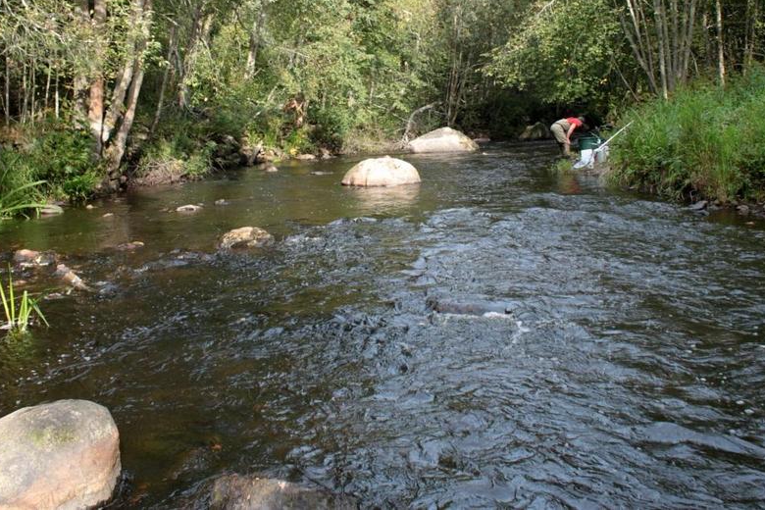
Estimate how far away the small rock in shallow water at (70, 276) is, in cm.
705.3
